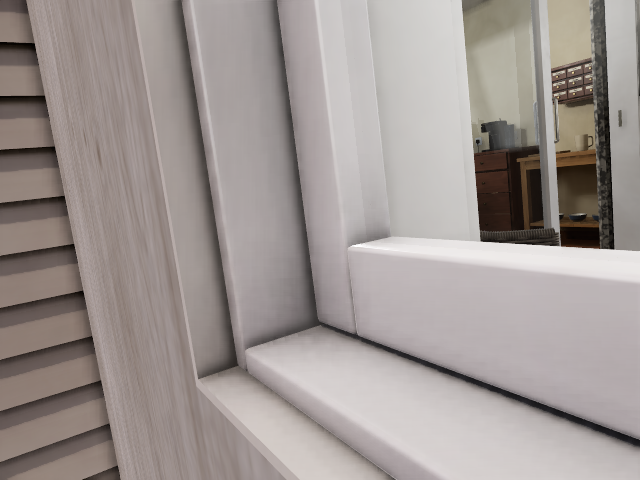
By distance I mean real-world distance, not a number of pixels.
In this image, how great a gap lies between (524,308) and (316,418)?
7.8 cm

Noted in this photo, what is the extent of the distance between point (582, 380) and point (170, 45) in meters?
0.194

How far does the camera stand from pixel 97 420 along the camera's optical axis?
1.243 metres

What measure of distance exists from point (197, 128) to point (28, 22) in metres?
1.229

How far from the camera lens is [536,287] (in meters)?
0.122

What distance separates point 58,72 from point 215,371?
2.521 feet

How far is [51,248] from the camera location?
118.1 cm

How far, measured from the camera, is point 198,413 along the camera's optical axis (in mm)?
352

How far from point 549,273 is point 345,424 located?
74mm

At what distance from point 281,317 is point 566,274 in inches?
5.27

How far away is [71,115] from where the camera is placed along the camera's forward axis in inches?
28.56

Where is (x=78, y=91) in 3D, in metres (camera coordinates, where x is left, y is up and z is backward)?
(0.319, 0.196, -0.607)

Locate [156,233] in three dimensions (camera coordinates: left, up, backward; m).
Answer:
(0.130, 0.005, -0.365)

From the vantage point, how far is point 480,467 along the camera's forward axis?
108 millimetres

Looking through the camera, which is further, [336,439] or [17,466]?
[17,466]

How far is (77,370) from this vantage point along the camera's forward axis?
1.215m

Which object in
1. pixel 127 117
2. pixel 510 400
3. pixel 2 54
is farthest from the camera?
pixel 2 54

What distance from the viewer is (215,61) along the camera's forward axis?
19.6cm

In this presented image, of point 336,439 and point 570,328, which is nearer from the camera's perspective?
point 570,328

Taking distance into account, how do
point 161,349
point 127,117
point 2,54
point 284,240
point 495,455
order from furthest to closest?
point 2,54 > point 161,349 > point 127,117 > point 284,240 > point 495,455

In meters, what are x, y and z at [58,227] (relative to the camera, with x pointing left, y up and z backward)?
(0.670, 0.032, -1.177)

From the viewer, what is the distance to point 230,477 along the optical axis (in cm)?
30.6

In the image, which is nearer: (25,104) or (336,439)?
(336,439)
